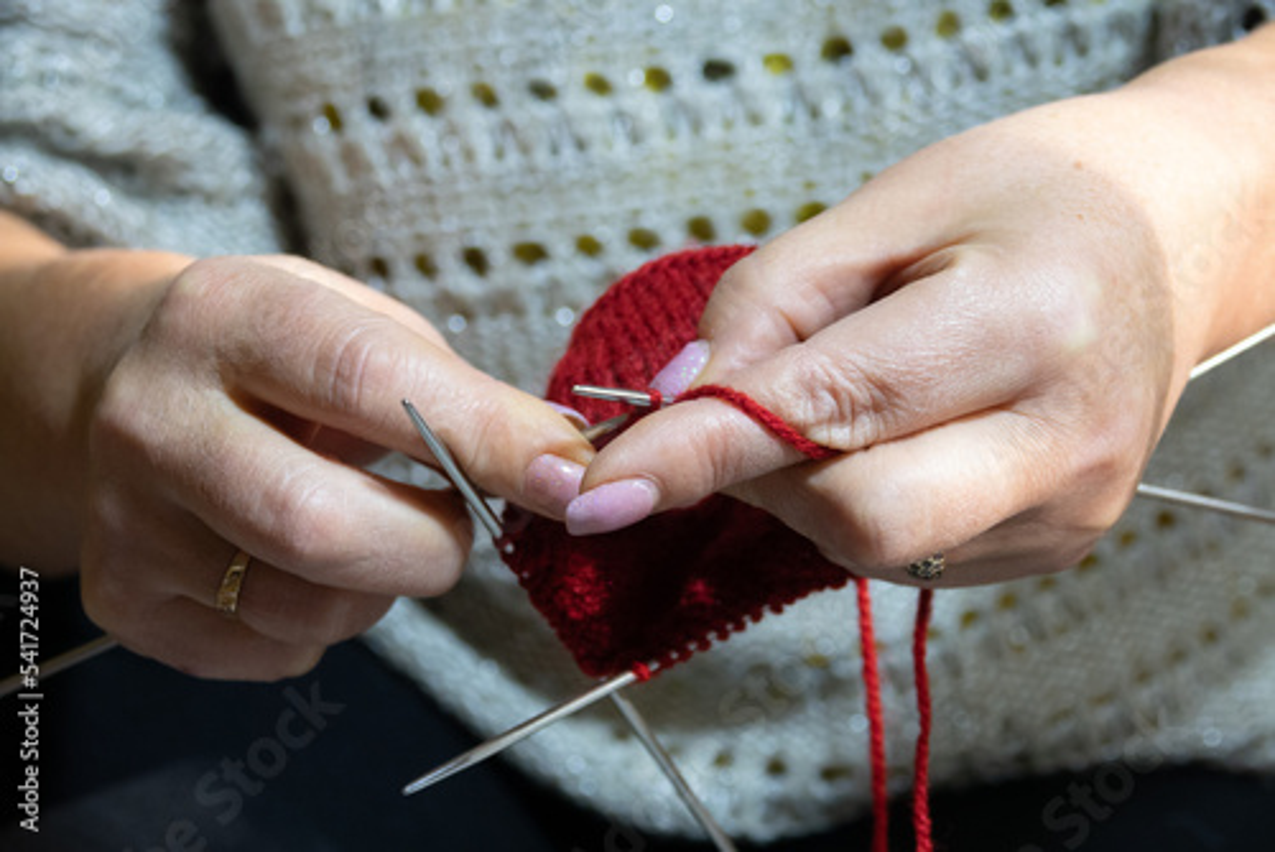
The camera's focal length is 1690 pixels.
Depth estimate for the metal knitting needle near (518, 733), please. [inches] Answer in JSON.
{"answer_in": 10.7}
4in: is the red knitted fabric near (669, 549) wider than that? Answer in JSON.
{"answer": false}
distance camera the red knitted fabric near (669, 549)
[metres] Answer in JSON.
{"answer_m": 0.308}
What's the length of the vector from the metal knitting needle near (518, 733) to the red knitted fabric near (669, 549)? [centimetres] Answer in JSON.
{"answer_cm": 5.2}
